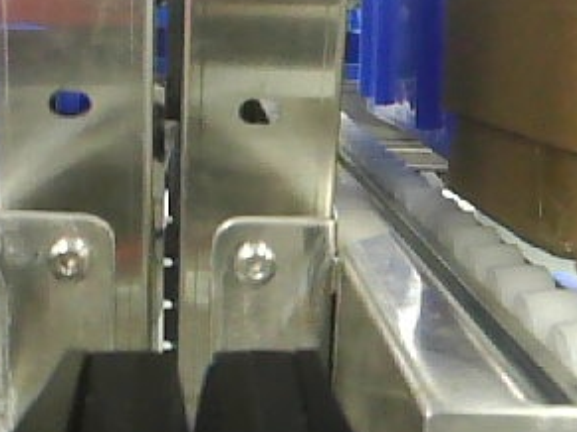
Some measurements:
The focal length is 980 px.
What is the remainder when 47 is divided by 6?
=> The remainder is 5.
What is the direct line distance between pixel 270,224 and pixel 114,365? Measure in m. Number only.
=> 0.190
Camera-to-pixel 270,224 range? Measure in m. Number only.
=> 0.293
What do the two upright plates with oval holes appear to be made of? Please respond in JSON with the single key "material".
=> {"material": "metal"}
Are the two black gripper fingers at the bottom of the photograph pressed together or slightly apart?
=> Slightly apart
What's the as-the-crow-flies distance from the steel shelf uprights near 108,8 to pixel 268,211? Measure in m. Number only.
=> 0.077
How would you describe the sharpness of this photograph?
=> The image is somewhat soft and grainy, with limited fine detail.
